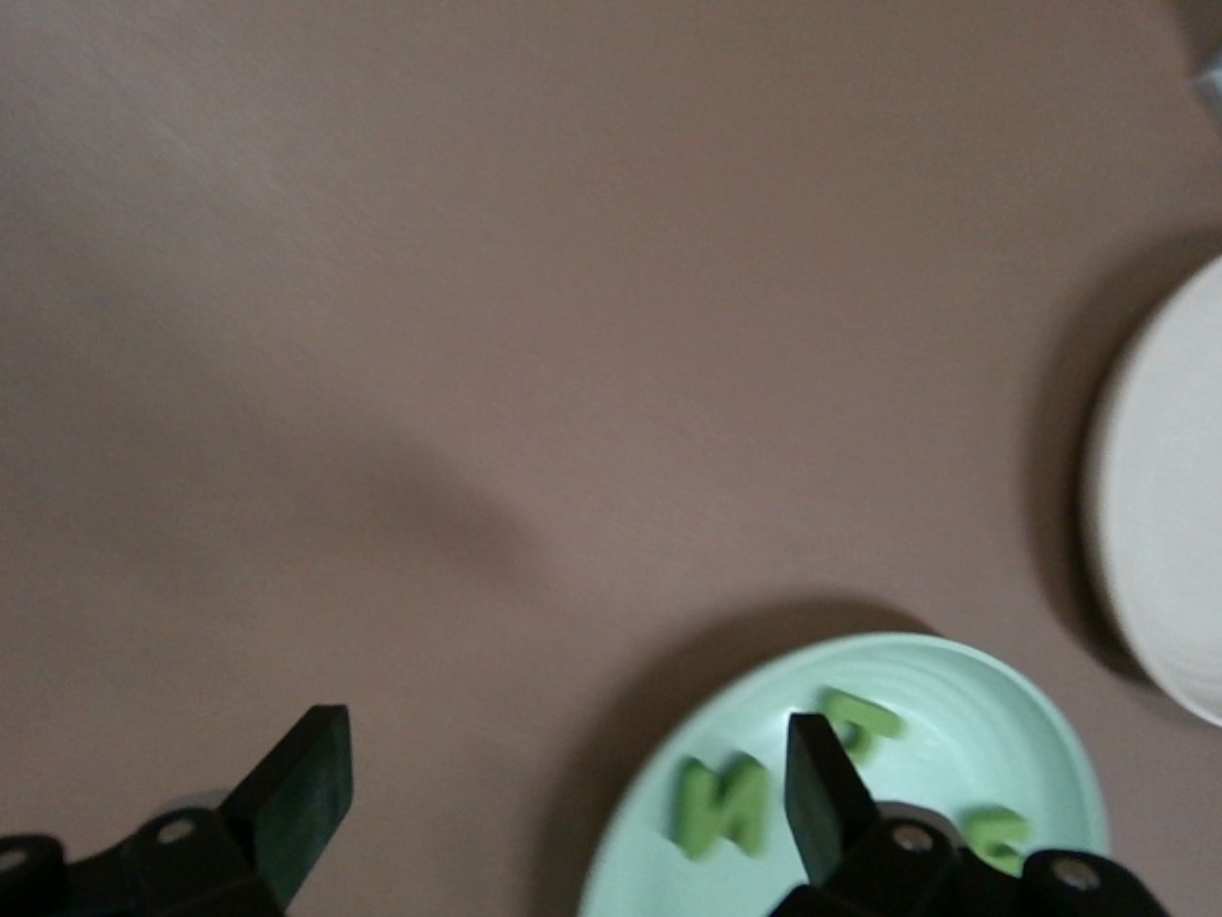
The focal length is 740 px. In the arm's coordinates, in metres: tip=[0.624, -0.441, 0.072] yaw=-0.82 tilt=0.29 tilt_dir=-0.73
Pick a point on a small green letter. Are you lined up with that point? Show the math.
Small green letter: at (715, 803)
Spot straight below the gripper: (517, 644)
Gap right in the image ≈ 0.067 m
Gap up in the image ≈ -0.062 m
Image right, in the arm's axes = (cos(yaw), sin(yaw)) = (cos(-0.82), sin(-0.82)) = (0.682, -0.731)
Image up, in the arm's axes = (-sin(yaw), cos(yaw)) = (0.731, 0.682)
Move = gap right * image right + gap up * image up = 0.067 * (0.682, -0.731) + (-0.062) * (0.731, 0.682) = (0.000, -0.091) m
Target = tip + move = (0.624, -0.441) + (0.000, -0.091) = (0.624, -0.532) m
Distance to move = sqrt(0.000^2 + (-0.091)^2) = 0.091 m
Lined up (within 0.02 m)? 0.091 >= 0.02, so no
